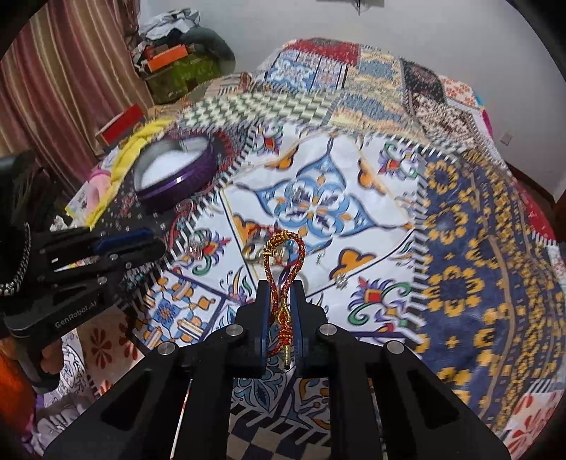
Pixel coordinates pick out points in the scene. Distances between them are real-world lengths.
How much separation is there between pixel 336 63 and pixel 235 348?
735 mm

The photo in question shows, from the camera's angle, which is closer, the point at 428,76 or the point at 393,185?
the point at 393,185

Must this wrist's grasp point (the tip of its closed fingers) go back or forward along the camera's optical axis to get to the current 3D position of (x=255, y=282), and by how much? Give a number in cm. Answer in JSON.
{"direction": "forward", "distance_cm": 3.0}

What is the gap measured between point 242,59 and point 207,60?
0.888ft

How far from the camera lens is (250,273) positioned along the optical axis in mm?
164

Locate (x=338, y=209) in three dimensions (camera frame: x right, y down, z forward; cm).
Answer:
(5.7, -2.3, 19.3)

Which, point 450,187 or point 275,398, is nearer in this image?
point 275,398

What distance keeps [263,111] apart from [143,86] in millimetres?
1731

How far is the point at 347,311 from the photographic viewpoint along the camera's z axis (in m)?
0.139

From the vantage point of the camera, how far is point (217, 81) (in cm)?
91.9

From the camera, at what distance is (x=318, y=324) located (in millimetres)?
80

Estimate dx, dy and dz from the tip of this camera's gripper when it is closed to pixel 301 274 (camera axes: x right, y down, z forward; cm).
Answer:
(1.8, -0.7, 3.0)

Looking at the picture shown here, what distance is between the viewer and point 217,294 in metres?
0.156

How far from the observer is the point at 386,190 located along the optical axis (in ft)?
0.619

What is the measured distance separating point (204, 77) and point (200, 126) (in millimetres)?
1473

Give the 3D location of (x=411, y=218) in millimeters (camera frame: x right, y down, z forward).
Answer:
(124, -14, 172)

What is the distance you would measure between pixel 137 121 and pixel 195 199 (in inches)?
44.95

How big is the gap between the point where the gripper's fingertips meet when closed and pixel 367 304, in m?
0.064

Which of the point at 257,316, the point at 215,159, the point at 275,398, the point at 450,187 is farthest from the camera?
the point at 215,159

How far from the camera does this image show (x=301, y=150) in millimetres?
215

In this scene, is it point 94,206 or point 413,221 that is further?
point 94,206

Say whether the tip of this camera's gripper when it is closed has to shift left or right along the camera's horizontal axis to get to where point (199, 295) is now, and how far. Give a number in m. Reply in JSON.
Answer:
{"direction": "left", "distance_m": 0.059}

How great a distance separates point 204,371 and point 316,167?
0.198m

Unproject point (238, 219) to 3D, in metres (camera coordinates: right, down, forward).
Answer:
(-0.033, -0.013, 0.194)

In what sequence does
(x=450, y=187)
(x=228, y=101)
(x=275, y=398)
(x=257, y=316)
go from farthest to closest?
(x=228, y=101)
(x=450, y=187)
(x=275, y=398)
(x=257, y=316)

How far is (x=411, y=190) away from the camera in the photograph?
181 millimetres

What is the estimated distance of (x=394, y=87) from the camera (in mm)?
431
